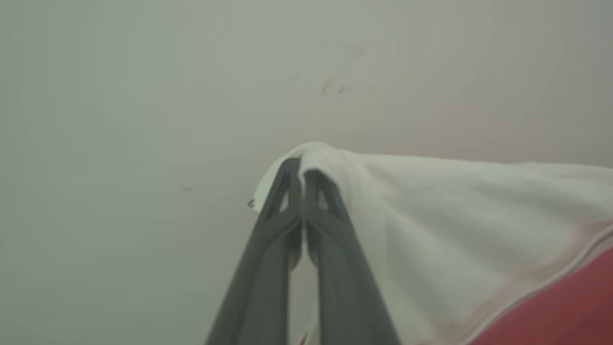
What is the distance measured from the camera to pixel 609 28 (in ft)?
0.782

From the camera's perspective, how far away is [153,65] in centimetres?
25.0

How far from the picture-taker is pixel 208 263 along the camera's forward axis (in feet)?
1.070

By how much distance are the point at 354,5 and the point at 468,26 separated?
90 mm

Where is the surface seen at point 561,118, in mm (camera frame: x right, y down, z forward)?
(222, -46, 273)

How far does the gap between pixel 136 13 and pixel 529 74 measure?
1.010ft

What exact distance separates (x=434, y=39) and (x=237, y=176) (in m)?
0.198

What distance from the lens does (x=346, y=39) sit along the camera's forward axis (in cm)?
24.2

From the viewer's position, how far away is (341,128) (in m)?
0.276

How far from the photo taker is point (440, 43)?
0.799 ft

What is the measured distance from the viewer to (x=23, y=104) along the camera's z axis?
26.5cm

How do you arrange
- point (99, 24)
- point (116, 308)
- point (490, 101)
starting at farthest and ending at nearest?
point (116, 308)
point (490, 101)
point (99, 24)

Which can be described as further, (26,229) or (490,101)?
(26,229)

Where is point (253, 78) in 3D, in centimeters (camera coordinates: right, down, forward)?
(-4.1, -7.3, 25.6)

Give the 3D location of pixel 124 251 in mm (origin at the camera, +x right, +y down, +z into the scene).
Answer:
(-166, 72, 314)

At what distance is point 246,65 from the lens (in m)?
0.250

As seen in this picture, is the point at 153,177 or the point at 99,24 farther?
the point at 153,177

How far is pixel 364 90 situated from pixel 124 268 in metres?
0.270

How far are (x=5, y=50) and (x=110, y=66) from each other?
0.263 feet

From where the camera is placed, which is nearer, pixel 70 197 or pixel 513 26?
pixel 513 26

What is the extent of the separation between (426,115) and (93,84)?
26.8 centimetres

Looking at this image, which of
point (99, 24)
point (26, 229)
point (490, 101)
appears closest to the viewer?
point (99, 24)

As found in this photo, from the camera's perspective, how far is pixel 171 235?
1.031 feet
